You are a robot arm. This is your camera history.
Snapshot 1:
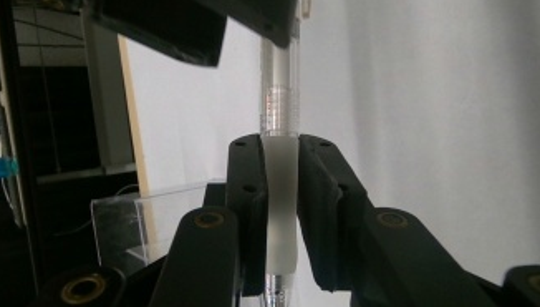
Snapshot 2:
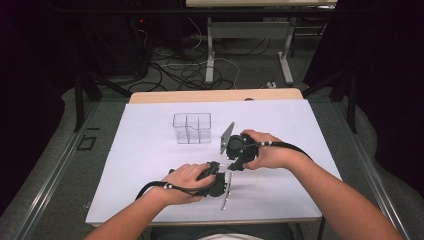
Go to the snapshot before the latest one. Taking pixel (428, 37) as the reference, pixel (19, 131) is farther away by 102.9 cm.
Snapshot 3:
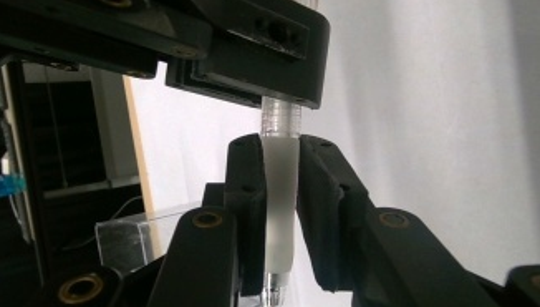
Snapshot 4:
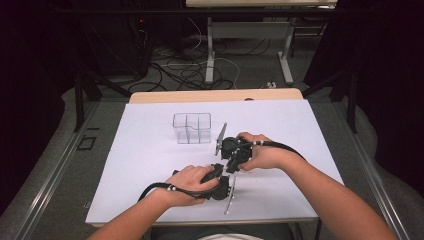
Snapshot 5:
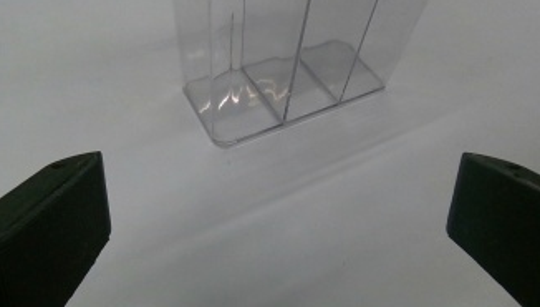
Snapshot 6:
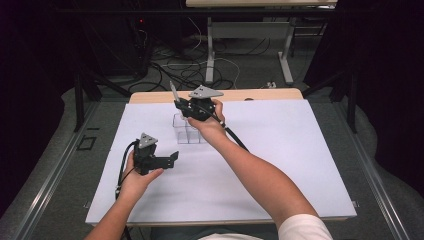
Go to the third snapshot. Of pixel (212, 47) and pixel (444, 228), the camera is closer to pixel (212, 47).
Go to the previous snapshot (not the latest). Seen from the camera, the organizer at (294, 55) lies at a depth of 18.1 cm.
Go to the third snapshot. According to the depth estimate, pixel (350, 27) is 18.7 cm from the camera.
